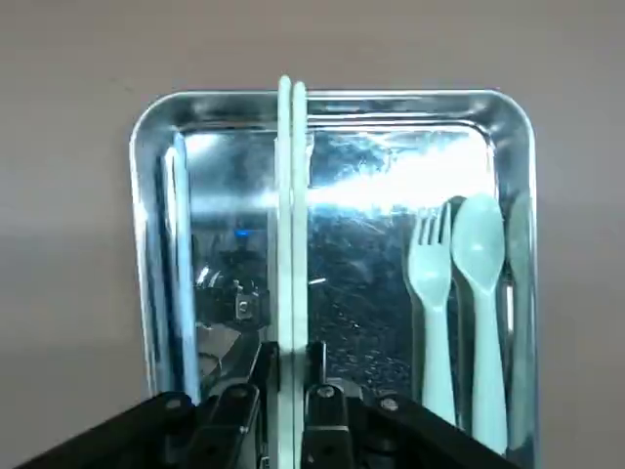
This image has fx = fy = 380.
Operator: Distance between point (x=331, y=46) and point (x=131, y=402) please
Report lengths in centimetres. No need to be exact.
Robot: approx 21 cm
Operator: Pick the nearer of point (x=324, y=422) and the fork at (x=430, y=268).
Robot: Point (x=324, y=422), I think.
Operator: Can you measure the white spoon at (x=478, y=254) to the fork at (x=430, y=268) (centimetres)? No need to be exact.
Robot: roughly 3 cm
